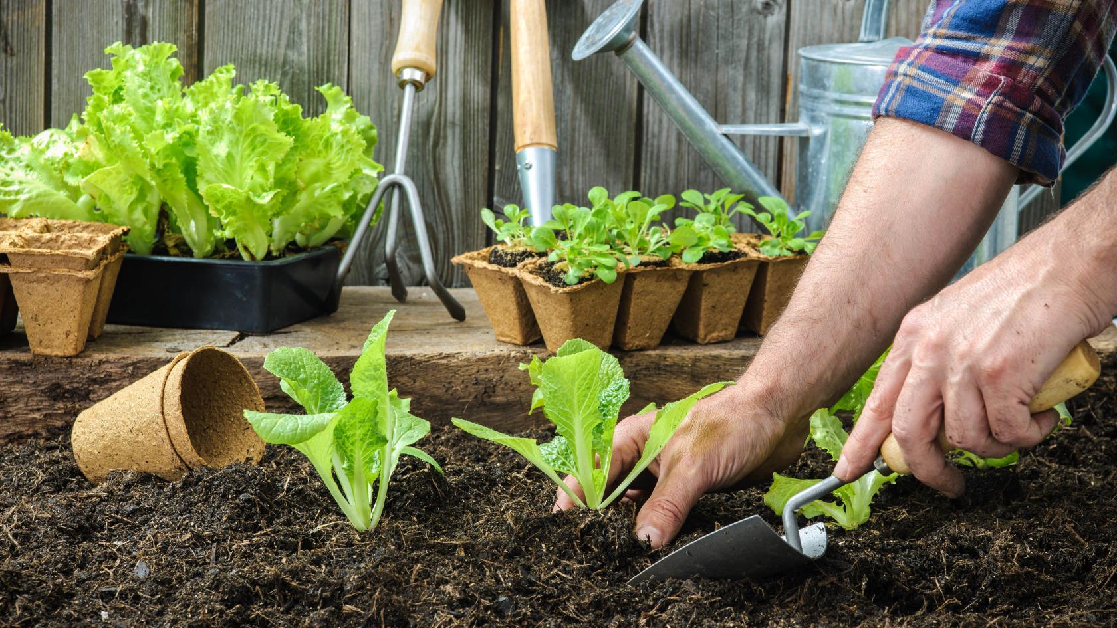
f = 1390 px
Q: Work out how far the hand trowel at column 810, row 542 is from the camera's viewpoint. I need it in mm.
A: ~749 millimetres.
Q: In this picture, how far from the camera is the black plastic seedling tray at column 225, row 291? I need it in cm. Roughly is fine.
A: ~100 centimetres.
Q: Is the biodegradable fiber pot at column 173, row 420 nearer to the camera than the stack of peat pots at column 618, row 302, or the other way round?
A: The biodegradable fiber pot.
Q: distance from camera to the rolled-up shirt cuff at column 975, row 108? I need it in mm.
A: ~773 millimetres.
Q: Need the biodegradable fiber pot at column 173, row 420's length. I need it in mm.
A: ~117 millimetres.
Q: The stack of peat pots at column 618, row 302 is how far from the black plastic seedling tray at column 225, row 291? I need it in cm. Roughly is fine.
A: ~28 centimetres.
